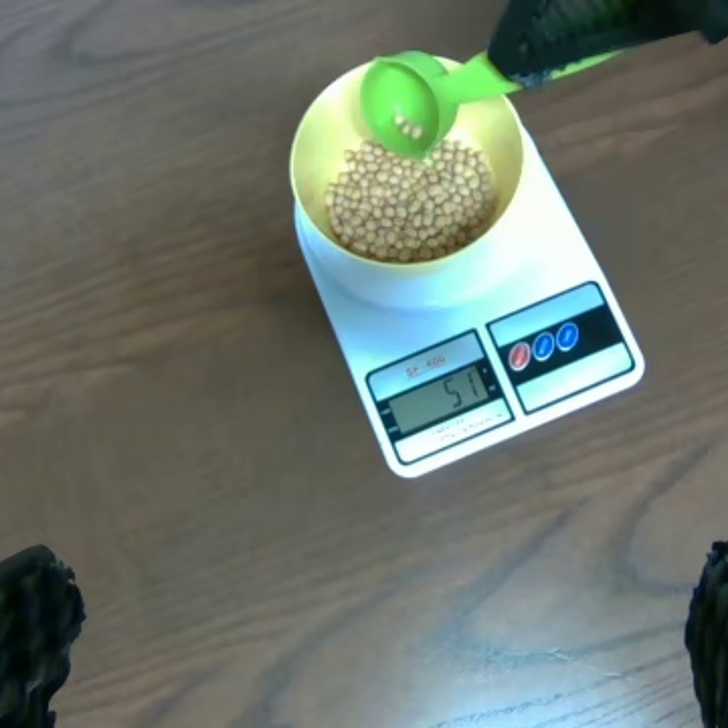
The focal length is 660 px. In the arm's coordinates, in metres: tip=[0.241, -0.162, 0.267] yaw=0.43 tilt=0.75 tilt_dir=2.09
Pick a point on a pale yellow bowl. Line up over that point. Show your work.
Pale yellow bowl: pixel (332, 132)
Where the gripper would land: (426, 570)
Gap right in the picture ~ -0.048 m
Gap up in the picture ~ 0.230 m
Picture right, in the arm's axes = (cos(yaw), sin(yaw)) = (cos(0.43), sin(0.43)) = (0.909, 0.417)
Picture up, in the arm's axes = (-sin(yaw), cos(yaw)) = (-0.417, 0.909)
Move = gap right * picture right + gap up * picture up = -0.048 * (0.909, 0.417) + 0.230 * (-0.417, 0.909) = (-0.140, 0.189) m
Target = tip + move = (0.241, -0.162) + (-0.140, 0.189) = (0.101, 0.027) m
Distance to move = sqrt((-0.140)**2 + 0.189**2) = 0.235 m
Lined up to begin with (within 0.02 m)? 0.235 >= 0.02, so no
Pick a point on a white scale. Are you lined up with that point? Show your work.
White scale: pixel (480, 367)
Where the gripper would land: (426, 570)
Gap right in the picture ~ 0.031 m
Gap up in the picture ~ 0.108 m
Picture right, in the arm's axes = (cos(yaw), sin(yaw)) = (cos(0.43), sin(0.43)) = (0.909, 0.417)
Picture up, in the arm's axes = (-sin(yaw), cos(yaw)) = (-0.417, 0.909)
Move = gap right * picture right + gap up * picture up = 0.031 * (0.909, 0.417) + 0.108 * (-0.417, 0.909) = (-0.017, 0.111) m
Target = tip + move = (0.241, -0.162) + (-0.017, 0.111) = (0.224, -0.051) m
Distance to move = sqrt((-0.017)**2 + 0.111**2) = 0.112 m
Lined up (within 0.02 m)? 0.112 >= 0.02, so no
